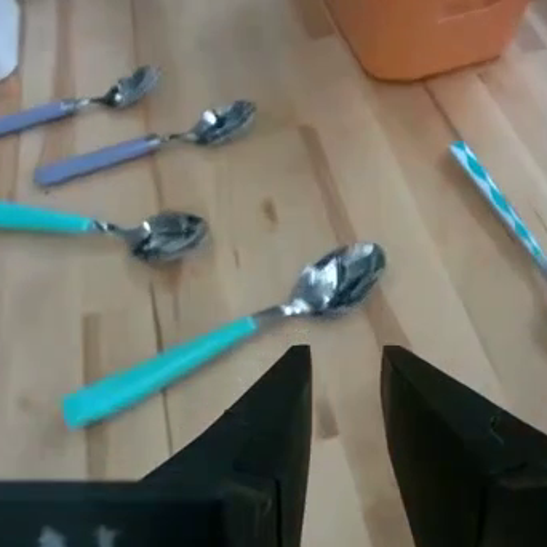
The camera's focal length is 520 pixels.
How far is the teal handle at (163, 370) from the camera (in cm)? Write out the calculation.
Physical size ≈ 11.0 cm
Endpoints: (64, 416), (257, 329)
Apparent size = √((257 - 64)² + (416 - 329)²) = 212 px
Depth = focal length · physical size / apparent size = 520 · 11.0 / 212 = 27.0 cm
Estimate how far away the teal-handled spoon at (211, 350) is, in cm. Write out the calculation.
Physical size ≈ 19.3 cm
Endpoints: (72, 427), (385, 256)
Apparent size = √((385 - 72)² + (427 - 256)²) = 357 px
Depth = focal length · physical size / apparent size = 520 · 19.3 / 357 = 28.1 cm
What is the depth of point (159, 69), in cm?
42.8
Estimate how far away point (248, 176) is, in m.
0.36
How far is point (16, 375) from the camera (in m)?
0.30
